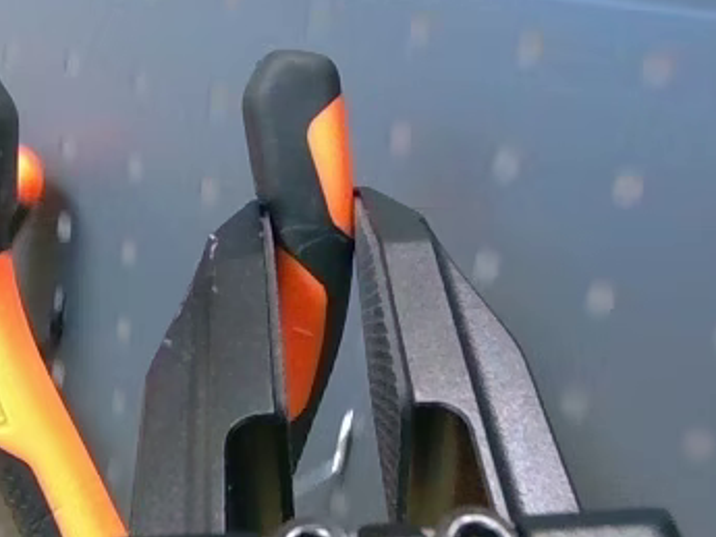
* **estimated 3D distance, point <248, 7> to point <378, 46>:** 3.7 centimeters
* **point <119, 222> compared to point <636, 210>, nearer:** Point <636, 210>
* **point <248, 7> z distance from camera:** 20.2 centimeters
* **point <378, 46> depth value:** 19.4 centimeters
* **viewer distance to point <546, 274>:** 19.2 centimeters
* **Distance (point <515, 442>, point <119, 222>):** 17.7 centimeters
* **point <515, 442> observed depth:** 8.4 centimeters
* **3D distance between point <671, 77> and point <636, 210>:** 2.9 centimeters
